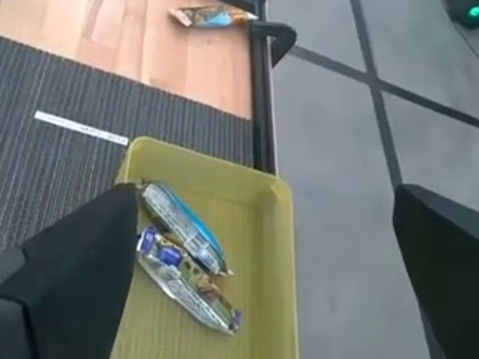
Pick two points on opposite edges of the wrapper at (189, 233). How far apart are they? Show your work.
Real span ~ 12.5 cm
Opposite edges: (142, 186), (229, 273)
Span in the image = sqrt((229 - 142)**2 + (273 - 186)**2) = 123 px
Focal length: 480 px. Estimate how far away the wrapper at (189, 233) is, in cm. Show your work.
Distance = focal length * real span / span in the image = 480 * 12.5 / 123 = 48.8 cm
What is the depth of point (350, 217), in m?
1.84
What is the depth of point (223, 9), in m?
0.71
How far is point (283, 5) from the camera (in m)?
2.38
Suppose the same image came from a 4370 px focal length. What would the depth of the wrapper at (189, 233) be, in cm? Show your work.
Distance = focal length * real span / span in the image = 4370 * 12.5 / 123 = 444.1 cm
